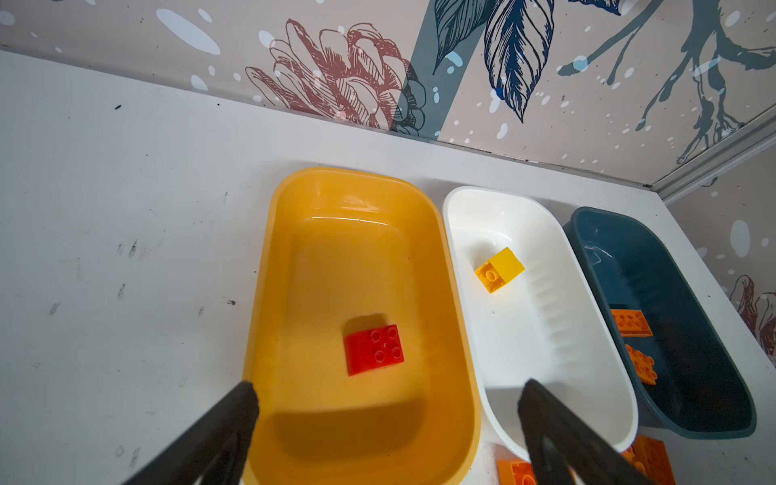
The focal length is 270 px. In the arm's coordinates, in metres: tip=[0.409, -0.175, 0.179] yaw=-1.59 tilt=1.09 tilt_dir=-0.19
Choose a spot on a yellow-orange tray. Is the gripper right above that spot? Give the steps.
Yellow-orange tray: at (294, 218)
Going straight down, the gripper lands at: (326, 414)
Error right in the image: about -0.055 m
Error up in the image: about 0.161 m
Image right, in the arm's axes = (cos(yaw), sin(yaw)) = (cos(-1.59), sin(-1.59)) = (-0.019, -1.000)
Image up, in the arm's axes = (-sin(yaw), cos(yaw)) = (1.000, -0.019)
Move = error right * image right + error up * image up = -0.055 * (-0.019, -1.000) + 0.161 * (1.000, -0.019) = (0.162, 0.052) m
Target = tip + move = (0.409, -0.175) + (0.162, 0.052) = (0.571, -0.123) m
Distance to move = sqrt(0.162^2 + 0.052^2) = 0.170 m
Lined up (within 0.02 m)? 0.170 >= 0.02, so no
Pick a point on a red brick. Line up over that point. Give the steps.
Red brick: at (374, 348)
Going straight down, the gripper lands at: (326, 414)
Error right in the image: about 0.033 m
Error up in the image: about 0.046 m
Image right, in the arm's axes = (cos(yaw), sin(yaw)) = (cos(-1.59), sin(-1.59)) = (-0.019, -1.000)
Image up, in the arm's axes = (-sin(yaw), cos(yaw)) = (1.000, -0.019)
Move = error right * image right + error up * image up = 0.033 * (-0.019, -1.000) + 0.046 * (1.000, -0.019) = (0.045, -0.034) m
Target = tip + move = (0.409, -0.175) + (0.045, -0.034) = (0.454, -0.209) m
Distance to move = sqrt(0.045^2 + (-0.034)^2) = 0.056 m
Lined up before the move (within 0.02 m)? 0.056 >= 0.02, so no
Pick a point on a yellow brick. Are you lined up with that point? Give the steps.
Yellow brick: at (500, 268)
Going straight down, the gripper lands at: (326, 414)
Error right in the image: about 0.174 m
Error up in the image: about 0.133 m
Image right, in the arm's axes = (cos(yaw), sin(yaw)) = (cos(-1.59), sin(-1.59)) = (-0.019, -1.000)
Image up, in the arm's axes = (-sin(yaw), cos(yaw)) = (1.000, -0.019)
Move = error right * image right + error up * image up = 0.174 * (-0.019, -1.000) + 0.133 * (1.000, -0.019) = (0.130, -0.177) m
Target = tip + move = (0.409, -0.175) + (0.130, -0.177) = (0.539, -0.352) m
Distance to move = sqrt(0.130^2 + (-0.177)^2) = 0.220 m
Lined up (within 0.02 m)? 0.220 >= 0.02, so no
